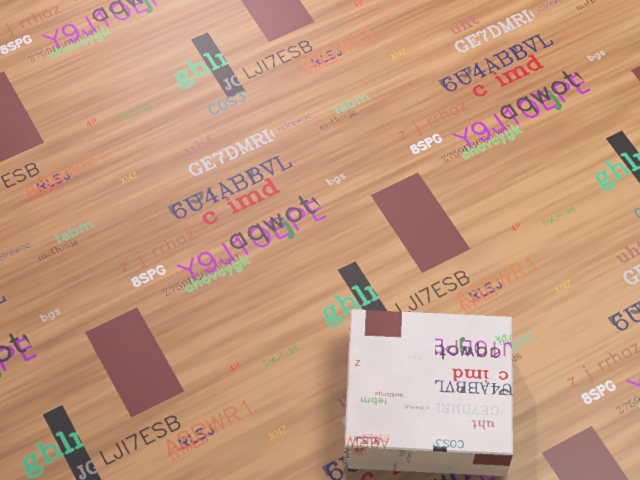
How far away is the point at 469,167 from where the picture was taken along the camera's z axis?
0.897 meters

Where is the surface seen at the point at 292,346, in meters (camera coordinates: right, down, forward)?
(-0.014, 0.054, 0.844)

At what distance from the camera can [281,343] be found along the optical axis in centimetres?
84.5

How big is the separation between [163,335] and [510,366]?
0.178 meters

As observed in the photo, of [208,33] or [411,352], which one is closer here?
[411,352]

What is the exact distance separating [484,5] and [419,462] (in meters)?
0.289

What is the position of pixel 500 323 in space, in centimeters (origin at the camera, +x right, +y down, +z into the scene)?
(8.9, 4.1, 81.9)

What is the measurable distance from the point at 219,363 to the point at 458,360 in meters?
0.123

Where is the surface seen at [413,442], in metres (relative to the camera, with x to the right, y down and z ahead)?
(0.045, 0.097, 0.788)

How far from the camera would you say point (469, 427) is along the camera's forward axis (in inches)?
31.17

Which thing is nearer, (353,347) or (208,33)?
(353,347)

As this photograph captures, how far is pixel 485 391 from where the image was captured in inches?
31.53

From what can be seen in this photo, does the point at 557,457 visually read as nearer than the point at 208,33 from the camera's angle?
Yes

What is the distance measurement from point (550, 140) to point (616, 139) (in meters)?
0.036

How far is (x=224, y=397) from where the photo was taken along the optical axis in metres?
0.830

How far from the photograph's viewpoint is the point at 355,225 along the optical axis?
0.879m

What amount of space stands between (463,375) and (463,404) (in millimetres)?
15

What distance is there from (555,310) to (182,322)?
19.3 cm

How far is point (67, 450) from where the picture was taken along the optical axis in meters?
0.816

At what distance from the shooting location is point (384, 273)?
0.865 metres

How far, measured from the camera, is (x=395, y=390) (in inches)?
31.53
